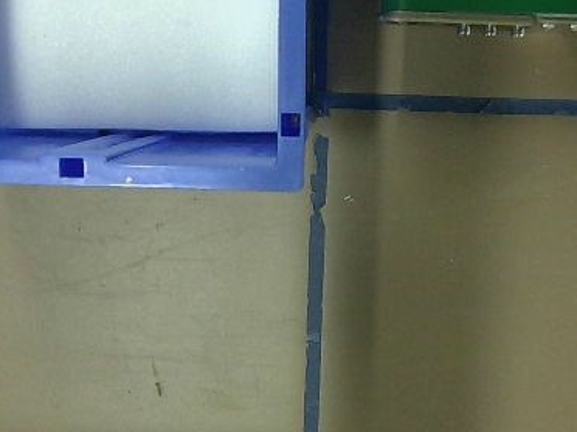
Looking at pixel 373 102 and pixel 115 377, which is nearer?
pixel 373 102

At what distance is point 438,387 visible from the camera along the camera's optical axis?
0.469 meters

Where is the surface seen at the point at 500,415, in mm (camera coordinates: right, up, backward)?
(142, -135, -470)

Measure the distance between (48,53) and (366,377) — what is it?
0.909 ft

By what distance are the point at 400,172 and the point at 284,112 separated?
0.154 m

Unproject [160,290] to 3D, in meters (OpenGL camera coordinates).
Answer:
(-0.082, -0.048, -0.470)

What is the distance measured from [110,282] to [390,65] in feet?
0.735

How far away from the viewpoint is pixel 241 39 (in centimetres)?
41.3

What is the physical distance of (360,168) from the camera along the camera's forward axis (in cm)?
44.8

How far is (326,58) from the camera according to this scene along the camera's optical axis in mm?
439

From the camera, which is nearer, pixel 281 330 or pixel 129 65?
pixel 129 65

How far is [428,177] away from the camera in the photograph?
1.465 feet

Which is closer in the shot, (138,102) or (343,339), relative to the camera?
(138,102)

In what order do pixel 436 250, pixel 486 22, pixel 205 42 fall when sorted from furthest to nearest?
pixel 436 250 > pixel 205 42 > pixel 486 22

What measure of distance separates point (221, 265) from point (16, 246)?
130 mm

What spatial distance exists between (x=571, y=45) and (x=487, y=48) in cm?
5.1

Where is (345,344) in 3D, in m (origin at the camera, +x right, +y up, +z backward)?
(0.037, -0.085, -0.468)

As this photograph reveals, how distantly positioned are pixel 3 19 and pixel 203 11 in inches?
4.38

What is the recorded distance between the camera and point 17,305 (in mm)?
477

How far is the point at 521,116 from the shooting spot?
43.7 cm

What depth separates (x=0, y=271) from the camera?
1.556 feet

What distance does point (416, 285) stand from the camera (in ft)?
1.505

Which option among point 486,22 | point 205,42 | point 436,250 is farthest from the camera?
point 436,250
